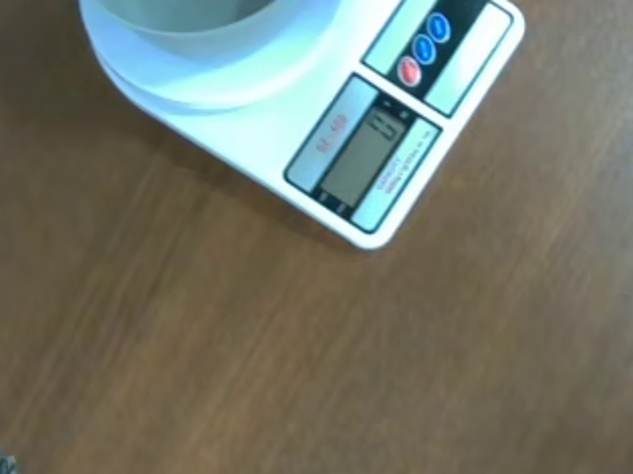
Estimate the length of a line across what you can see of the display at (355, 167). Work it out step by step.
Actual size ≈ 5.0 cm
Edges: (336, 196), (390, 116)
Apparent size = sqrt((390 - 336)^2 + (196 - 116)^2) = 97 px
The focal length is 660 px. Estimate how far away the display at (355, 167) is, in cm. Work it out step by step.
Distance = focal length * actual size / apparent size = 660 * 5.0 / 97 = 34.0 cm
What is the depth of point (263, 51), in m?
0.327
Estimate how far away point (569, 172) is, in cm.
34.2
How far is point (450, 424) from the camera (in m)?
0.323
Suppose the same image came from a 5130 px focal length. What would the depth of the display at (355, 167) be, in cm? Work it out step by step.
Distance = focal length * actual size / apparent size = 5130 * 5.0 / 97 = 264.4 cm
